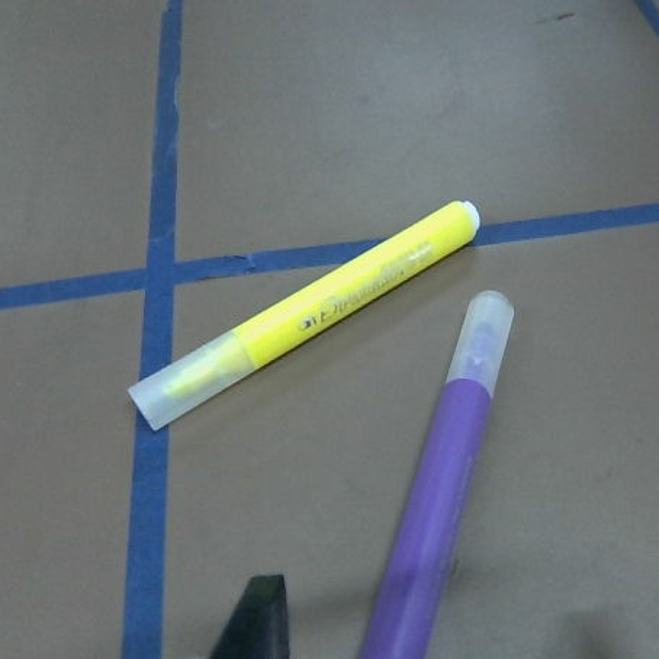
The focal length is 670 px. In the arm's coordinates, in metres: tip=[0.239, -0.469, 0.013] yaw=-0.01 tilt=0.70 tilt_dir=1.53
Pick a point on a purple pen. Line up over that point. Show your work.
Purple pen: at (433, 537)
Spot straight below the gripper: (466, 609)
Error right in the image ≈ -0.009 m
Error up in the image ≈ 0.016 m
Image right, in the arm's axes = (cos(yaw), sin(yaw)) = (cos(-0.01), sin(-0.01)) = (1.000, -0.010)
Image up, in the arm's axes = (-sin(yaw), cos(yaw)) = (0.010, 1.000)
Move = error right · image right + error up · image up = -0.009 · (1.000, -0.010) + 0.016 · (0.010, 1.000) = (-0.009, 0.016) m
Goal = tip + move = (0.239, -0.469) + (-0.009, 0.016) = (0.230, -0.453) m
Distance to move = √((-0.009)² + 0.016²) = 0.018 m
Lined up before moving (within 0.02 m)? 0.018 < 0.02, so yes
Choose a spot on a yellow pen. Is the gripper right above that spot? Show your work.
Yellow pen: at (309, 312)
Spot straight below the gripper: (466, 609)
Error right in the image ≈ -0.047 m
Error up in the image ≈ 0.089 m
Image right, in the arm's axes = (cos(yaw), sin(yaw)) = (cos(-0.01), sin(-0.01)) = (1.000, -0.010)
Image up, in the arm's axes = (-sin(yaw), cos(yaw)) = (0.010, 1.000)
Move = error right · image right + error up · image up = -0.047 · (1.000, -0.010) + 0.089 · (0.010, 1.000) = (-0.046, 0.089) m
Goal = tip + move = (0.239, -0.469) + (-0.046, 0.089) = (0.193, -0.380) m
Distance to move = √((-0.046)² + 0.089²) = 0.100 m
Lined up (within 0.02 m)? 0.100 ≥ 0.02, so no
